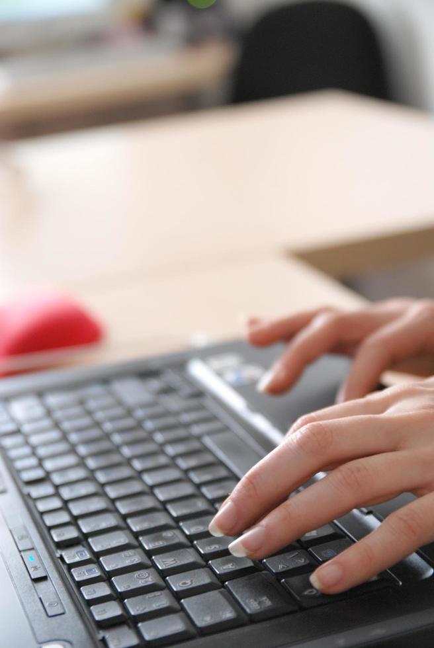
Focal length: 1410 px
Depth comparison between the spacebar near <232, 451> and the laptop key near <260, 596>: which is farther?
spacebar

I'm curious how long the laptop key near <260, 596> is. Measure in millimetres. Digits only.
30

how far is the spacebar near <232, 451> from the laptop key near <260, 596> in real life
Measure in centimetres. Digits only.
13.2

